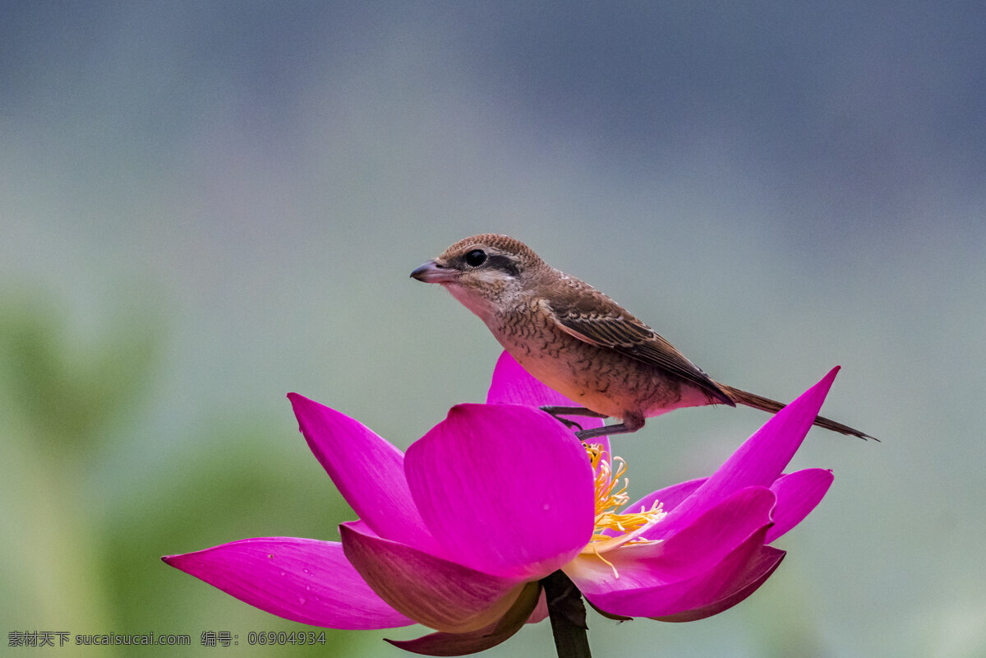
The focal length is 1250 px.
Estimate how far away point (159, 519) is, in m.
0.706
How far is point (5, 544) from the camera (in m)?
0.702
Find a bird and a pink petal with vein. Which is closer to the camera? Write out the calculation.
Bird: pixel (581, 340), depth ≈ 50.8 cm
Pink petal with vein: pixel (292, 582), depth ≈ 41.1 cm
Comparison: 41.1 < 50.8
Answer: pink petal with vein
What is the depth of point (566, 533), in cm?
38.6
